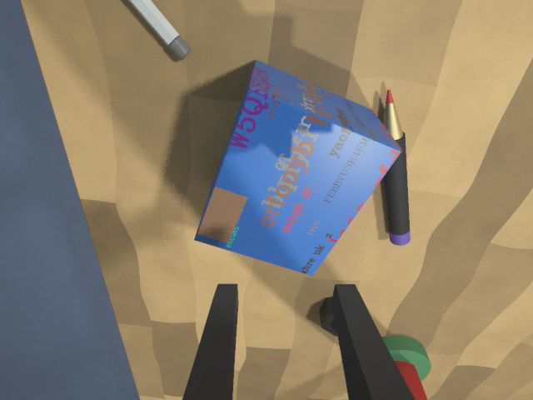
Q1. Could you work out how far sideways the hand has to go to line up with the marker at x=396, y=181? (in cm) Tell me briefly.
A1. Roughly 8.8 cm to the right.

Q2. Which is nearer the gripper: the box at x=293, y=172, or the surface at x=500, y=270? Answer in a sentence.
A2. Pretty sure it's the box.

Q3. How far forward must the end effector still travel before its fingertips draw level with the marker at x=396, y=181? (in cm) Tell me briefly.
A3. 11.6 cm more.

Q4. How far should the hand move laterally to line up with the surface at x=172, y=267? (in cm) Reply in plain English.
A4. 9.6 cm to the left to line up with the surface at x=172, y=267.

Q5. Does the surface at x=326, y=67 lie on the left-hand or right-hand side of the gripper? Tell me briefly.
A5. The surface at x=326, y=67? right.

